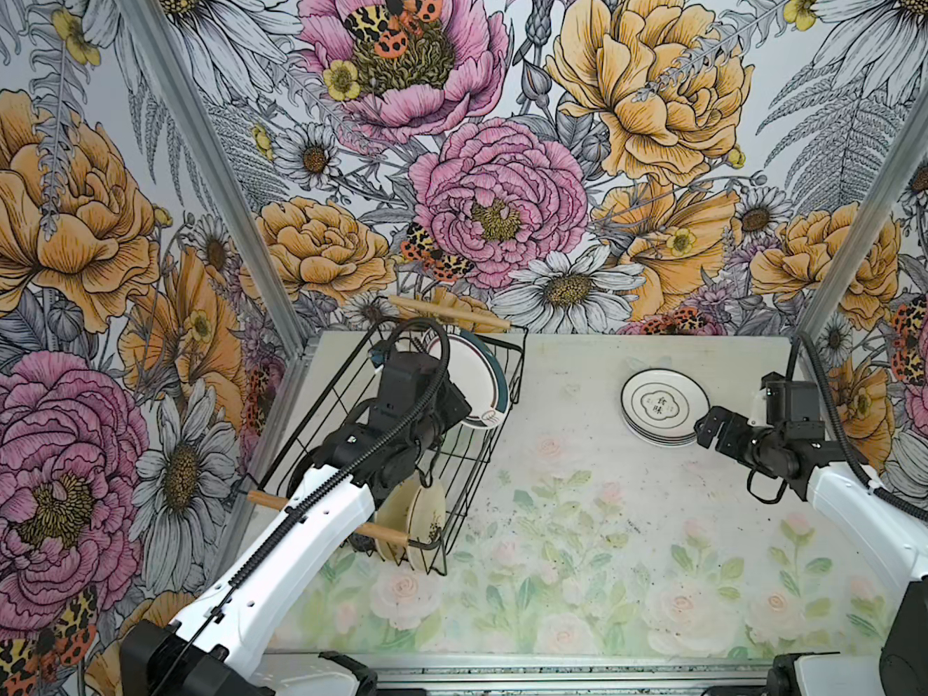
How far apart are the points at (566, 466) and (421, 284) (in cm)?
50.6
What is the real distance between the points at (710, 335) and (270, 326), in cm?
101.6
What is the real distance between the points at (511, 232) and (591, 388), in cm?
36.5
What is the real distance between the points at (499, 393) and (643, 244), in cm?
46.7
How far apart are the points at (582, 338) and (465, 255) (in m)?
0.34
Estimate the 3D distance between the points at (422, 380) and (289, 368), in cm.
81.7
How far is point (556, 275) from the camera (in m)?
1.14
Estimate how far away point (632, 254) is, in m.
1.10
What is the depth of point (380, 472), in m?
0.53
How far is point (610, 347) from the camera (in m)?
1.24
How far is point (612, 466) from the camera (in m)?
1.03
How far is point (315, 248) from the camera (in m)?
1.09
